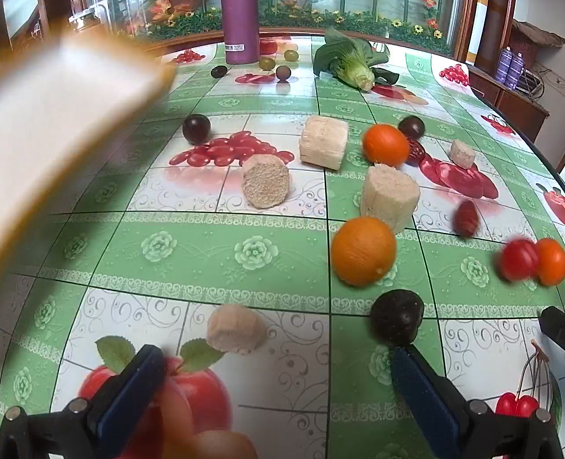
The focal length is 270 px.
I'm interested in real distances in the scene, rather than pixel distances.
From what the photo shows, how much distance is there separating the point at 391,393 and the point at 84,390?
5.64 inches

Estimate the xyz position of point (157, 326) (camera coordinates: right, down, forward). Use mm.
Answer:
(-59, 44, 113)

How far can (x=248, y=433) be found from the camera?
8.3 cm

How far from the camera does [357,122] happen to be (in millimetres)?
251

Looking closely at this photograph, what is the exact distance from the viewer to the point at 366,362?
104 mm

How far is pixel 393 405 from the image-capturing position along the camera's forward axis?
3.55 inches

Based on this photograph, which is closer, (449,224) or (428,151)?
(449,224)

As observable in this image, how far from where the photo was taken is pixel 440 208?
0.564 ft

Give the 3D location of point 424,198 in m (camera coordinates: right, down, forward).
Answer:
(0.102, -0.026, 0.179)

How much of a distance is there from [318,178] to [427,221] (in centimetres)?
8.0

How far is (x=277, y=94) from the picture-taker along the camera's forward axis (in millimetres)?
297

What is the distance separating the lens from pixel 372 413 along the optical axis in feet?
0.289

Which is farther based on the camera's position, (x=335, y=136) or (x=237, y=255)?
(x=335, y=136)

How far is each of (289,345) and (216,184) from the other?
0.117 m

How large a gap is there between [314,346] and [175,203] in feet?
0.405

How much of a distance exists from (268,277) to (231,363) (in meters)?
0.046

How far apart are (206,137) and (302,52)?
37.9 centimetres

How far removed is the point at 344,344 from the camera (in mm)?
110

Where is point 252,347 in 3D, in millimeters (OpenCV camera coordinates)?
(-13, 50, 107)

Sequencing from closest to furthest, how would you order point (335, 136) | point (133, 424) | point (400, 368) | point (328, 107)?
point (133, 424)
point (400, 368)
point (335, 136)
point (328, 107)

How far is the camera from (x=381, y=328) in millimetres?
101

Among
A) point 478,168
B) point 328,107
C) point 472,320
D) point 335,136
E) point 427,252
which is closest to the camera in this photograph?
point 472,320
